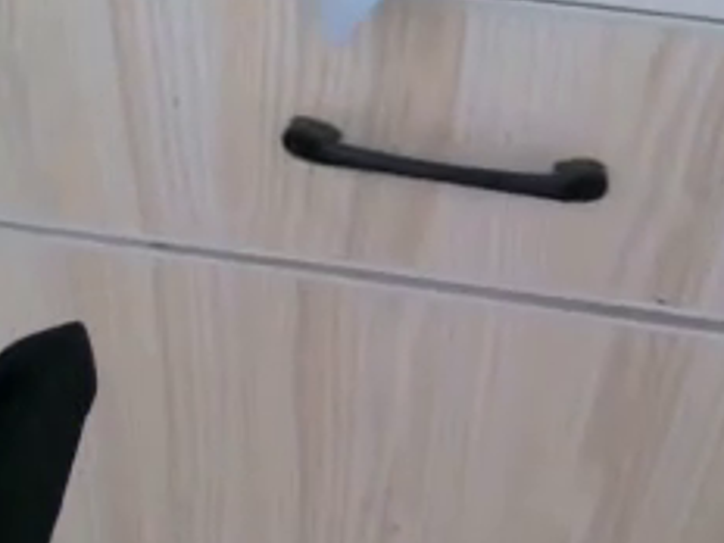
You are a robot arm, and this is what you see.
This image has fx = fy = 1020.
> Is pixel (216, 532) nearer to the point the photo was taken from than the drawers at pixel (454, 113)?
Nope
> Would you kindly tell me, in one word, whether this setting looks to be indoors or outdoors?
Indoors
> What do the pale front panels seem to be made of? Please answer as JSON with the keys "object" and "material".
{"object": "pale front panels", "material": "wood or wood-look laminate"}
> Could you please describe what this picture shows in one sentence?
The picture shows a close-up of pale wood-grain drawer or cabinet fronts with a dark bar handle, a dark object at the lower left edge and a bit of something light blue at the top.
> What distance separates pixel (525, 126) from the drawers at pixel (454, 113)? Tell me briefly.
The distance separating pixel (525, 126) and the drawers at pixel (454, 113) is roughly 28mm.
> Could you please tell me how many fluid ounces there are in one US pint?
16 US fluid ounces
